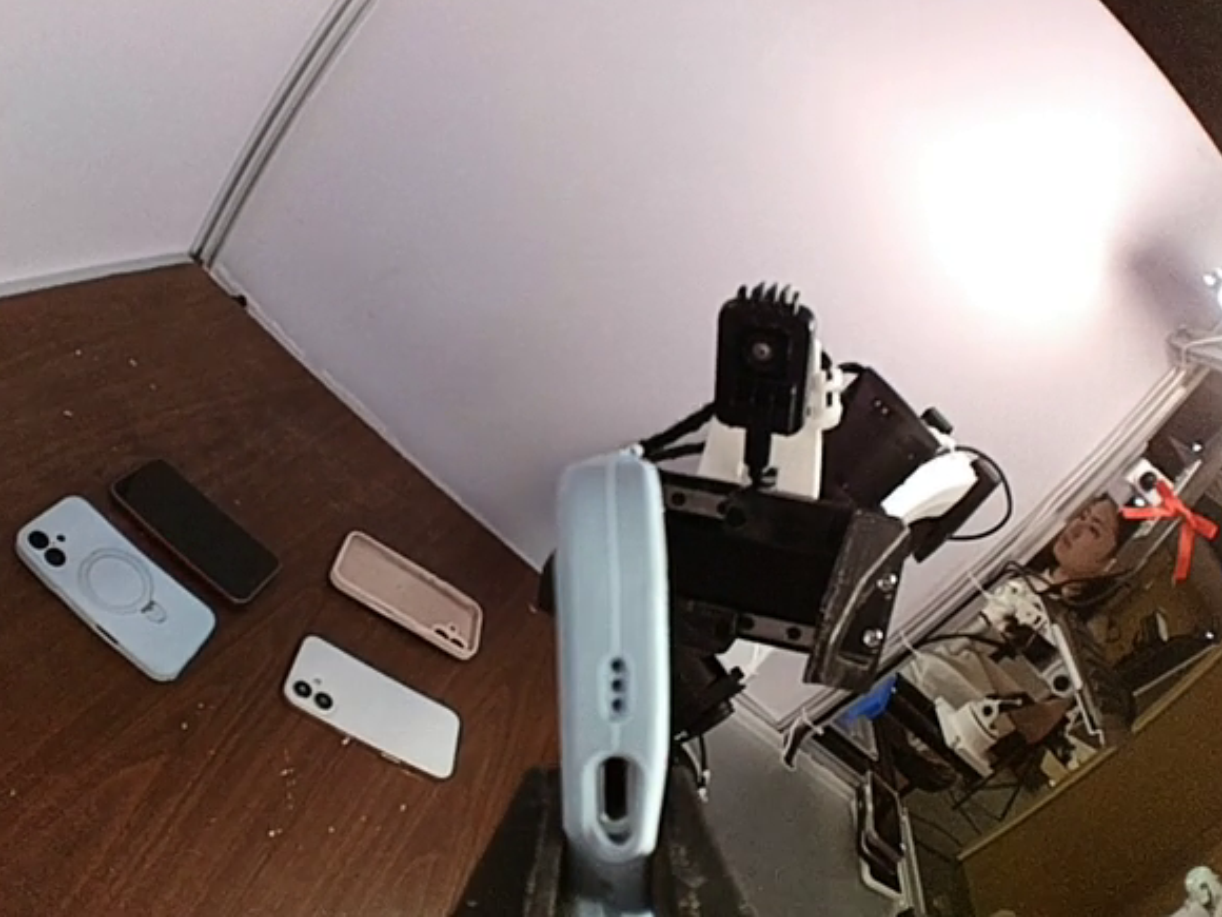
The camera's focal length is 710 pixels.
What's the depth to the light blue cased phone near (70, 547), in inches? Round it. 16 in
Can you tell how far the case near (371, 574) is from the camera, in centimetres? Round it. 62 cm
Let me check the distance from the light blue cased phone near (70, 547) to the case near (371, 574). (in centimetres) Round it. 28 cm
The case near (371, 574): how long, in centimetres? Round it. 16 cm
